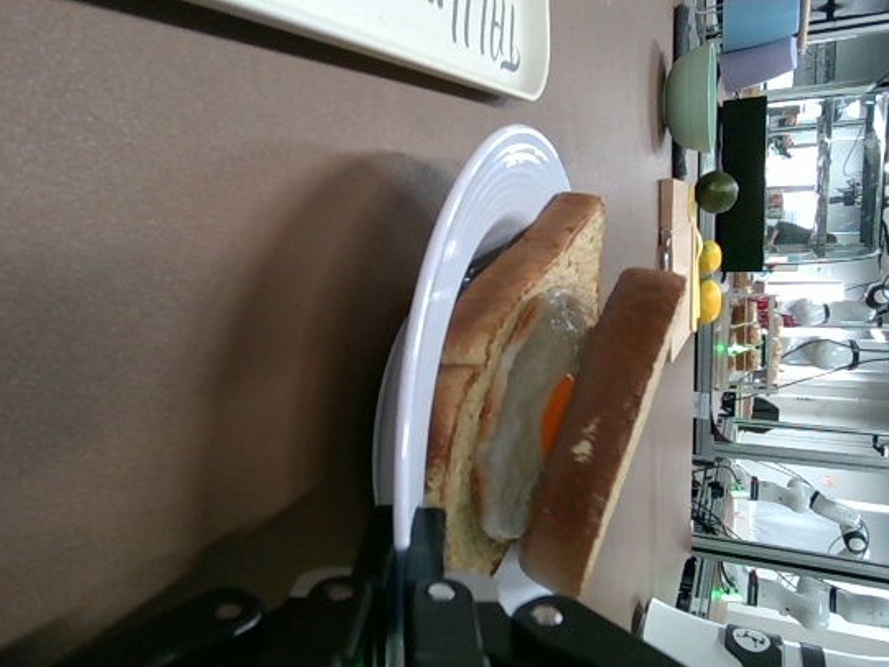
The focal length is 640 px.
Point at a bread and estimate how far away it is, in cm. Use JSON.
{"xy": [585, 470], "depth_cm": 16.5}
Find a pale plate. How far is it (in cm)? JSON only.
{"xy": [512, 173], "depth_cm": 21.3}
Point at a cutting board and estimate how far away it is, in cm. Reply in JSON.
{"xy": [677, 214], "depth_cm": 85.3}
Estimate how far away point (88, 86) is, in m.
0.12
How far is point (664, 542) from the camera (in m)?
0.94
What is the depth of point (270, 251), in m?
0.16
